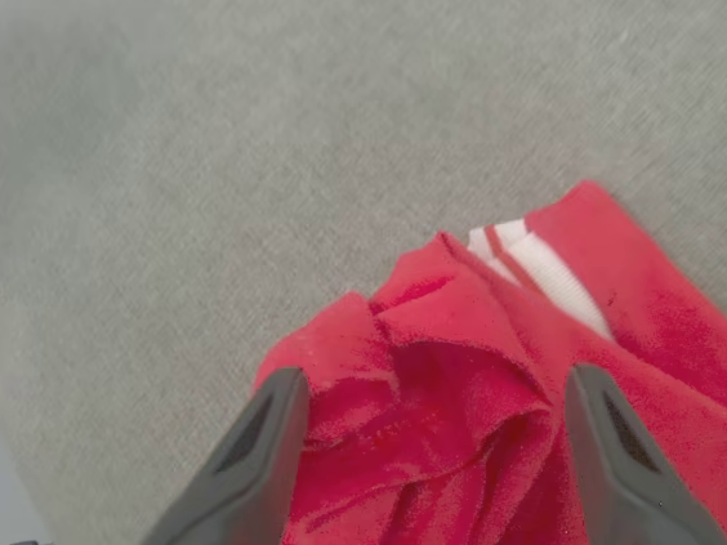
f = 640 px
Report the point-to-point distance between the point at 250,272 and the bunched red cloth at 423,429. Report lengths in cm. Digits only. 14.1
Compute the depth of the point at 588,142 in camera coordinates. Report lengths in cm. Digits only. 21.6
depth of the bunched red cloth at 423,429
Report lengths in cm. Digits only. 13.5
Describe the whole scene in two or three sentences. A crumpled red fabric item with a white band and a thin red stripe lies on a plain grey, textured surface. Two dark gripper fingers reach in from the bottom edge, one on either side of part of the fabric.
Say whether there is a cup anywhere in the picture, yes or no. No, there is no cup.
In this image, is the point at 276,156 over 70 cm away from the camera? no
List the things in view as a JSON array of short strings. ["red cloth with a white striped band", "grey textured surface", "two dark gripper fingers"]
